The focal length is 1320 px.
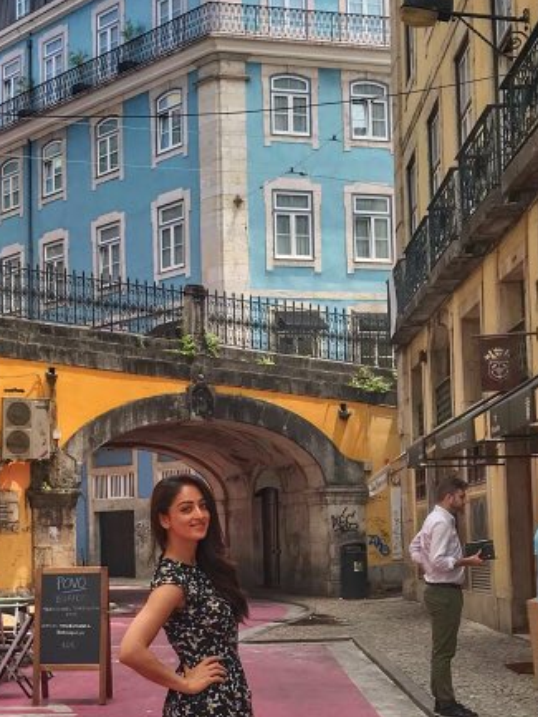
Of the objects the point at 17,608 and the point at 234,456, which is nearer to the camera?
the point at 17,608

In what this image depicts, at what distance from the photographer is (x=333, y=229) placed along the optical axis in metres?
35.8

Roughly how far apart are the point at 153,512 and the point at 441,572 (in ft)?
20.1

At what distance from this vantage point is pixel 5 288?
2538cm

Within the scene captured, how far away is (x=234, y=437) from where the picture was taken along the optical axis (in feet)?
101

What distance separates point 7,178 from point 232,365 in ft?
58.2

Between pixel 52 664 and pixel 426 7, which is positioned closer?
pixel 52 664

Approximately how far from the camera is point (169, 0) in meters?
37.4

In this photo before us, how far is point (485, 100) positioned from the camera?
17.9 meters

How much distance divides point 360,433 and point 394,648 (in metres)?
13.6

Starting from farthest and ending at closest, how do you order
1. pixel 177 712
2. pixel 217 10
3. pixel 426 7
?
pixel 217 10 > pixel 426 7 > pixel 177 712

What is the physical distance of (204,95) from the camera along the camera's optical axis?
35.6 meters

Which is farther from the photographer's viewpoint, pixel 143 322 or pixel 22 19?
pixel 22 19

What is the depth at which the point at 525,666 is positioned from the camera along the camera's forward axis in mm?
12710

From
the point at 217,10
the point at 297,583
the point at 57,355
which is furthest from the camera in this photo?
the point at 217,10

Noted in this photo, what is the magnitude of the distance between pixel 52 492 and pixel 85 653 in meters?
12.6

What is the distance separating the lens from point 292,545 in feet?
99.9

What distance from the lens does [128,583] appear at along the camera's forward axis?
108 feet

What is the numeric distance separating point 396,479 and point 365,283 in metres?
10.8

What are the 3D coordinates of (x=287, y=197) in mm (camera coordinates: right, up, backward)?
(443, 4228, -35487)

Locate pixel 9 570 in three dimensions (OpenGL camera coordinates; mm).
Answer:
(-4584, -3742, -22828)

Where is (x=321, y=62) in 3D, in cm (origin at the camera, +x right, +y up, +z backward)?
(137, 796, -3647)

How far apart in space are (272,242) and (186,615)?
31409 mm
